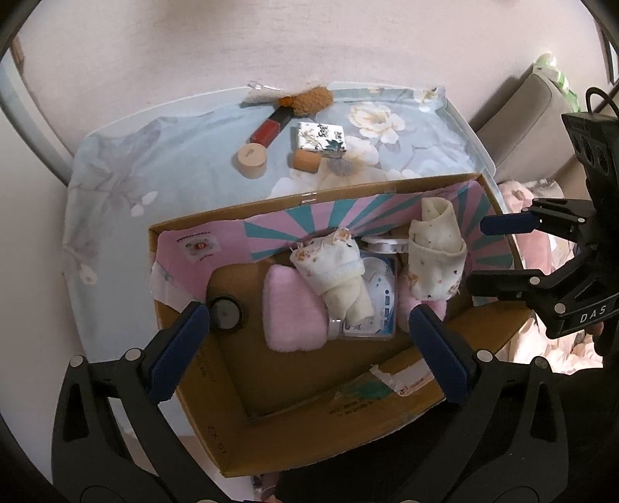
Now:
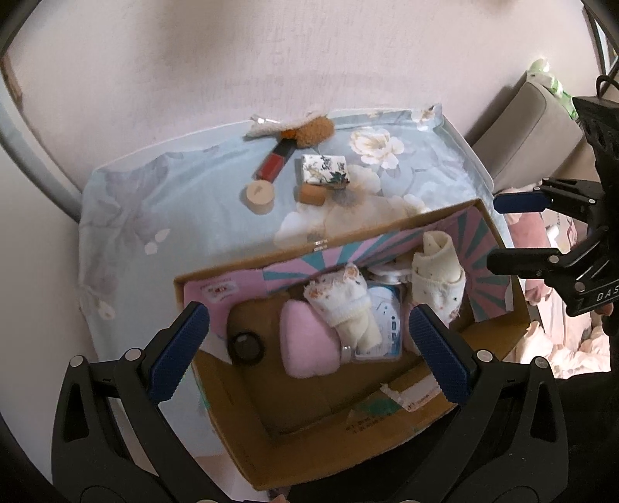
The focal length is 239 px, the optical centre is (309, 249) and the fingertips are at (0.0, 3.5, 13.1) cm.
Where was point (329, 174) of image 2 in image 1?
[325, 141]
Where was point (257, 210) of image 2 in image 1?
[249, 174]
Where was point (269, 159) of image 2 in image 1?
[264, 124]
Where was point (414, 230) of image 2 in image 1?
[413, 194]
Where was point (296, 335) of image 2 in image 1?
[280, 304]
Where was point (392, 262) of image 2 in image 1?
[387, 234]
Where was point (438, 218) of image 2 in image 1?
[438, 186]
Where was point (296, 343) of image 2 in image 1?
[280, 312]
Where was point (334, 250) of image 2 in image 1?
[324, 207]
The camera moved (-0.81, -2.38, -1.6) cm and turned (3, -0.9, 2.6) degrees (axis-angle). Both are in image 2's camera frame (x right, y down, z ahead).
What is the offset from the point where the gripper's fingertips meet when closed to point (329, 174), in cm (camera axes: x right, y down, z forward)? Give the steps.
Match in image 1: (325, 141)
Lens distortion: too large to triangulate
Depth by eye ≈ 30.8 cm
Right of the camera ≈ 2.7 cm
Down from the camera ≈ -10.0 cm
From the fingertips = (right, down, depth) - fingertips = (2.7, -10.0, 30.8) - (0.0, 3.5, 13.1) = (2.7, -13.5, 17.7) cm
Between the fingers? no
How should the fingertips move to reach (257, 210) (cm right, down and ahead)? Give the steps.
Match in image 1: (249, 174)
Lens distortion: too large to triangulate
Depth by eye ≈ 28.6 cm
Right of the camera ≈ -6.4 cm
Down from the camera ≈ -4.7 cm
From the fingertips = (right, down, depth) - fingertips = (-6.4, -4.7, 28.6) - (0.0, 3.5, 13.1) = (-6.4, -8.2, 15.5) cm
Between the fingers? no
